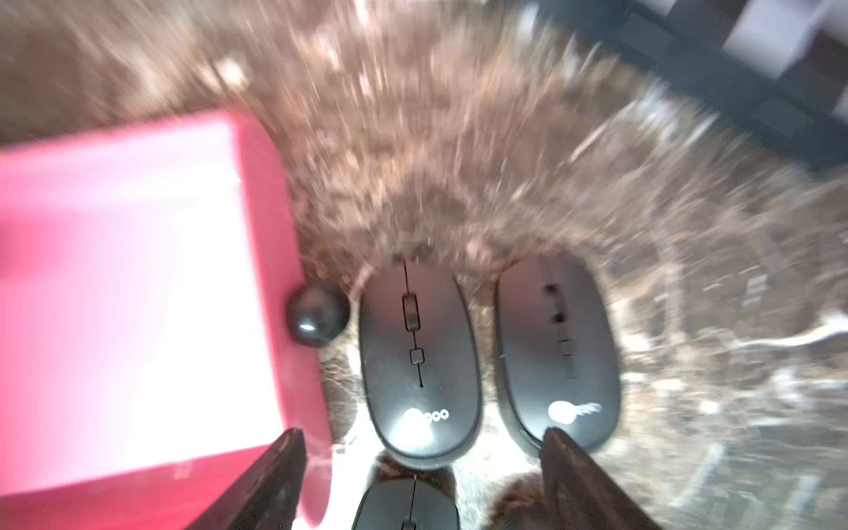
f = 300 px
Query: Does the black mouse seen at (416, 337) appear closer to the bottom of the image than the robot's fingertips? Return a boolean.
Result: false
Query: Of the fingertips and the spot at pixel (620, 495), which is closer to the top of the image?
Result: the fingertips
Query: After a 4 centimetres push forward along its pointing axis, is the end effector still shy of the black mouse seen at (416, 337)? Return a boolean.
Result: true
